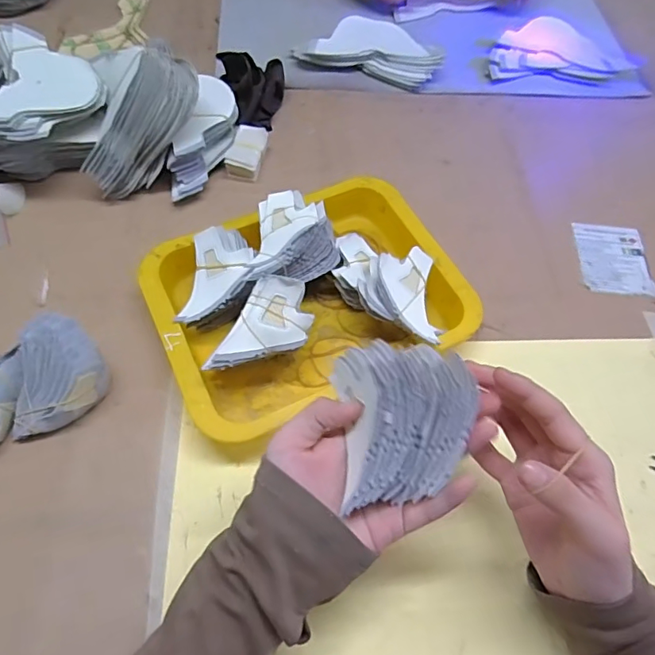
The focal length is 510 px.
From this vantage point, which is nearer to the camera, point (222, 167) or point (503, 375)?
point (503, 375)

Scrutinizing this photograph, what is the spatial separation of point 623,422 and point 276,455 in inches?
12.22

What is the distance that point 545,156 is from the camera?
1.903ft

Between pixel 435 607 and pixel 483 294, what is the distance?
281mm

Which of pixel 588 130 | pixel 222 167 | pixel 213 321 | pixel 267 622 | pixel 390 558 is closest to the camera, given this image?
pixel 267 622

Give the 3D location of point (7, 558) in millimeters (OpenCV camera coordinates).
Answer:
(-221, 159, 355)

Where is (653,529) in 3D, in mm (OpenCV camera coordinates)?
(248, 154, 388)

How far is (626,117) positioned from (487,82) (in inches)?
6.85

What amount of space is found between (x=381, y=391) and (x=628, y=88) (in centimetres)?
62.3

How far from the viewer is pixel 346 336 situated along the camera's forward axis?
0.450 m

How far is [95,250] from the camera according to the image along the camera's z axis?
1.573ft

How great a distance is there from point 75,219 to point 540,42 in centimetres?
62.9

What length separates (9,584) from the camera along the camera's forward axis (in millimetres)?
348

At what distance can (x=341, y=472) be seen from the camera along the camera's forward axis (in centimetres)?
29.4

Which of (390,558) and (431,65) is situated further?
(431,65)

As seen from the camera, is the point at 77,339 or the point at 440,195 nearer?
the point at 77,339

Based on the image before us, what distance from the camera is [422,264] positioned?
434mm

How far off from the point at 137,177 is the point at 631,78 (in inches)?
25.34

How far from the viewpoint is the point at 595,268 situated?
0.507 meters

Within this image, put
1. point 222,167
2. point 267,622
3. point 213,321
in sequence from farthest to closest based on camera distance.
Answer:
point 222,167
point 213,321
point 267,622

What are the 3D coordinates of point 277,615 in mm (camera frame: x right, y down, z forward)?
(-26, 153, 273)

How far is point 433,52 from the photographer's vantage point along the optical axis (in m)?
0.624

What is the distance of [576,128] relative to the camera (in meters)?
0.598
